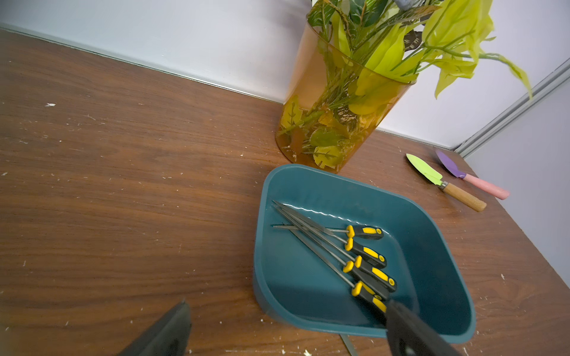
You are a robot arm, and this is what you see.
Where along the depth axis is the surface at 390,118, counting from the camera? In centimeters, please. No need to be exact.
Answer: 55 cm.
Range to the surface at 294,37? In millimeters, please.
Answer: 378 mm.
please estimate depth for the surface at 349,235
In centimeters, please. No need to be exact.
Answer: 29 cm.
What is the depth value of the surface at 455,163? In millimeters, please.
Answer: 578 mm.
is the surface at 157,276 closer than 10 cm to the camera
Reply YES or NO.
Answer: NO.
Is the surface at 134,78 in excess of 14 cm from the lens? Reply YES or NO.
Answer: YES.
